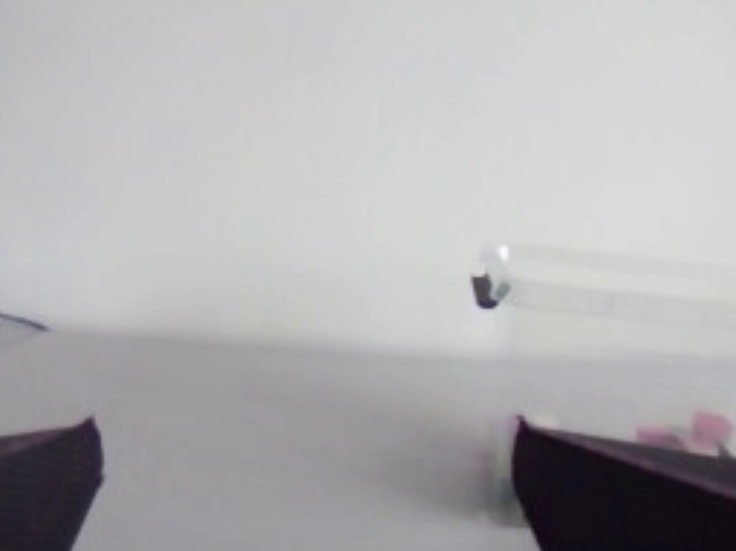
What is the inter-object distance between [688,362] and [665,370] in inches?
0.66

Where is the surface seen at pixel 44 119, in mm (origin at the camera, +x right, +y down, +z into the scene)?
(-401, -197, 730)

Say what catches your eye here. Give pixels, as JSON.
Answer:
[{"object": "container", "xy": [665, 289]}]

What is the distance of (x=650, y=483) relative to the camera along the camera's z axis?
69mm

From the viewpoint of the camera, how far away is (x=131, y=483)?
1.458 feet

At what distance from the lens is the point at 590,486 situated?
8.0 centimetres

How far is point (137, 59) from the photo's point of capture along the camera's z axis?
727mm

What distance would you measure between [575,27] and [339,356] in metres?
0.51

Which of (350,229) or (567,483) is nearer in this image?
(567,483)

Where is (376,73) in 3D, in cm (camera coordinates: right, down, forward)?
(1.3, -24.1, 75.7)

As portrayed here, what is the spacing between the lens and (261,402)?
2.068 ft

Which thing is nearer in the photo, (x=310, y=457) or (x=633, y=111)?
(x=310, y=457)

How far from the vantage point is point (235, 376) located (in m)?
0.69

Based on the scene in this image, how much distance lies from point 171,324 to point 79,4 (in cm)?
42.5

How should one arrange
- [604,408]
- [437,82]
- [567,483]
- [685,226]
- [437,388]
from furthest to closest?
[685,226] > [437,82] > [437,388] > [604,408] > [567,483]

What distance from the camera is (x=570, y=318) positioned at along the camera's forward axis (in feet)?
1.27

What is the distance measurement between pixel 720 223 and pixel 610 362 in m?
0.57

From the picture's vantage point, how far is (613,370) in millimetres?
396
